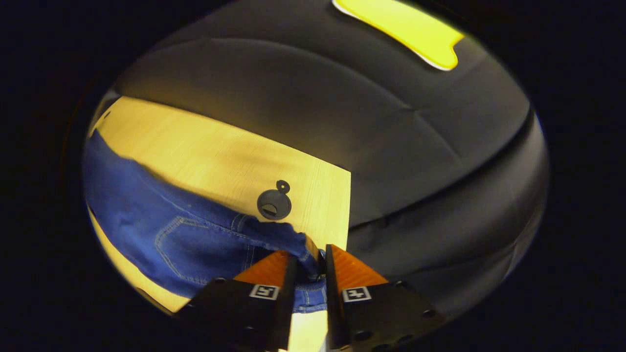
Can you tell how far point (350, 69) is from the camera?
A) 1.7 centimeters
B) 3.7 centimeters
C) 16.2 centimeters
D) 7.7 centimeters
C)
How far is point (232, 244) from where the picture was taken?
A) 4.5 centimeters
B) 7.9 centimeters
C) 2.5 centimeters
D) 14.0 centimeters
D)
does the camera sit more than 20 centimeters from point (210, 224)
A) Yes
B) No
B)
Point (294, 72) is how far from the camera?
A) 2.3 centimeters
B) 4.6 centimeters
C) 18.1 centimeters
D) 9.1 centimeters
C)
